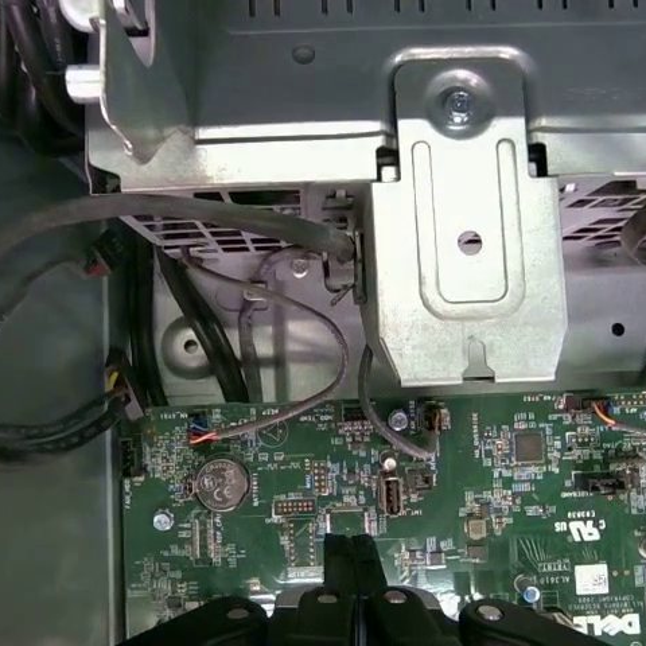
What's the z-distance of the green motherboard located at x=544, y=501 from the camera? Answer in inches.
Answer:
Estimated at 8.3 in.
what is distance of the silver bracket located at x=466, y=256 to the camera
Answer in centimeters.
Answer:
That's 13.4 cm.
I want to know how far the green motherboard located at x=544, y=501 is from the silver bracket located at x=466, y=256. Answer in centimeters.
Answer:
About 12.9 cm, straight-line.
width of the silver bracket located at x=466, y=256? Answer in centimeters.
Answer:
Just about 4.8 cm.
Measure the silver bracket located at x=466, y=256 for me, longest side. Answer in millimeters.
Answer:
That's around 83 mm.
